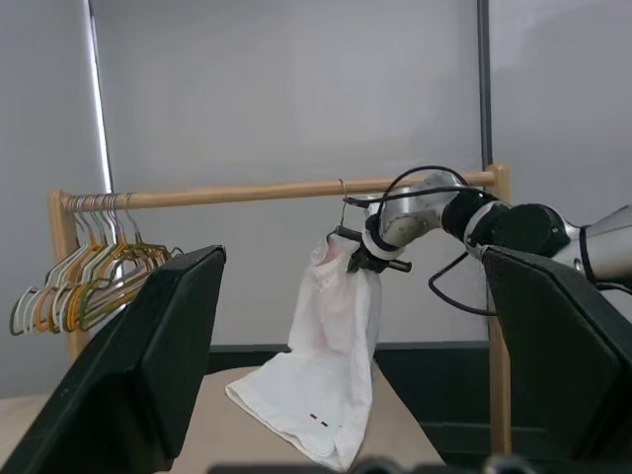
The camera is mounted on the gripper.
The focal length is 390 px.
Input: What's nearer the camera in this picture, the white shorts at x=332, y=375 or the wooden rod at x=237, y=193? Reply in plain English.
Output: The closer one is the white shorts.
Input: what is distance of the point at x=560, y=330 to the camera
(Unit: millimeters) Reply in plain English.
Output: That's 74 millimeters.
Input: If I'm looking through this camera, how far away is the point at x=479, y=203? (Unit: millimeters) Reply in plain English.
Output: 407 millimeters or so.
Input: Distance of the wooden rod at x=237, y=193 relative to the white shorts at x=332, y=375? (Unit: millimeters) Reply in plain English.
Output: roughly 356 millimeters
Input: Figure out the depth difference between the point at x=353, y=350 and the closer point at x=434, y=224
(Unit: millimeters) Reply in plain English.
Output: Estimated 90 millimeters.
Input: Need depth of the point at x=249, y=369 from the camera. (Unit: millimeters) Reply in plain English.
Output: The point at x=249, y=369 sits about 669 millimeters away.
